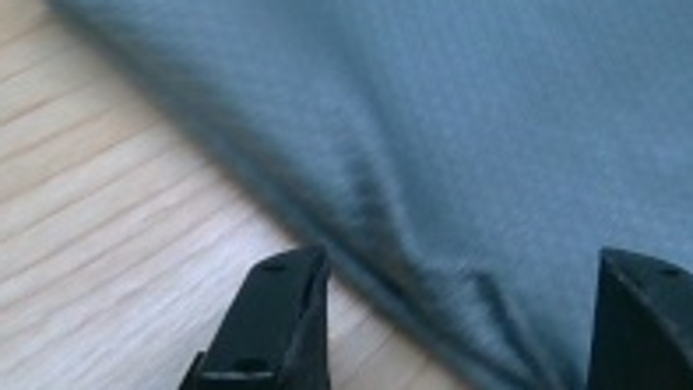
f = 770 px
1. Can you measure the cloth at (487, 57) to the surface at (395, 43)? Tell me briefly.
1.7 centimetres or so.
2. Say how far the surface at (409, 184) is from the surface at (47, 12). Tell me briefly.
I get 7.4 centimetres.
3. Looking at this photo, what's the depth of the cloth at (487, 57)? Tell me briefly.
14.1 centimetres from the camera.
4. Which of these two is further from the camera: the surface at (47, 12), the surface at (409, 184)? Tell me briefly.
The farther one is the surface at (47, 12).
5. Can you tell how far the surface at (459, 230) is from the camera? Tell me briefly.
Roughly 12.1 centimetres from the viewpoint.
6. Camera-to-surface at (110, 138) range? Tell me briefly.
I'd say 13.0 centimetres.
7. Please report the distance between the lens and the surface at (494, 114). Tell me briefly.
That's 13.4 centimetres.
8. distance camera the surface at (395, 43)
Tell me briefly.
It's 14.0 centimetres away.
